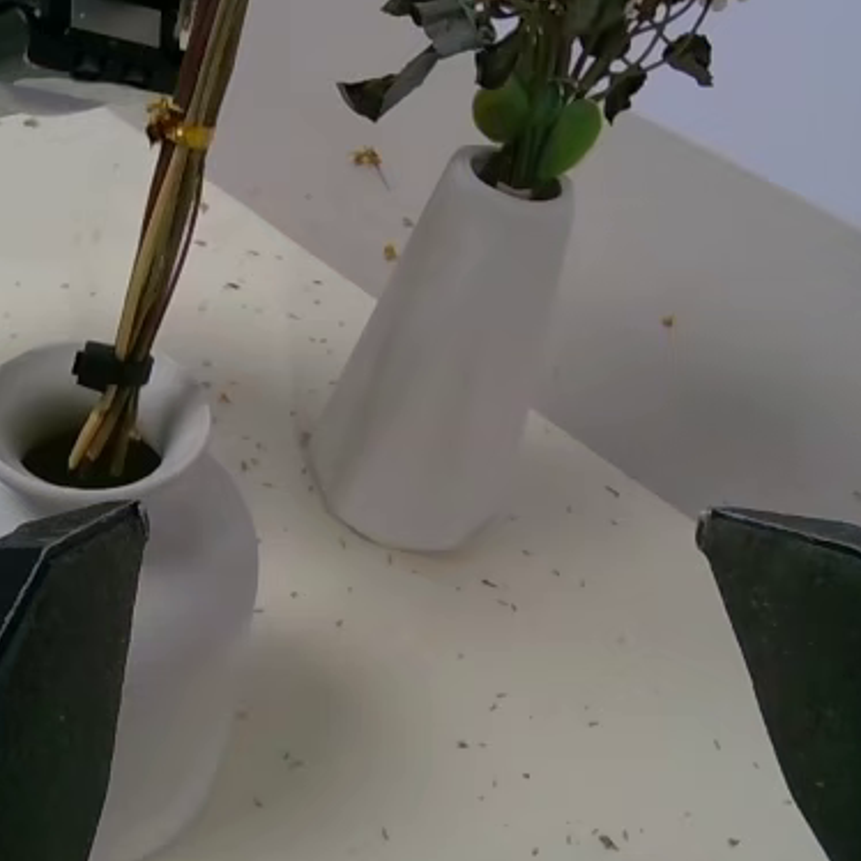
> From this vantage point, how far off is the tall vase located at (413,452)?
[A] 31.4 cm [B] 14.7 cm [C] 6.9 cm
A
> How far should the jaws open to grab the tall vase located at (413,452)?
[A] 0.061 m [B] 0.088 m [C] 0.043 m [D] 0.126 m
A
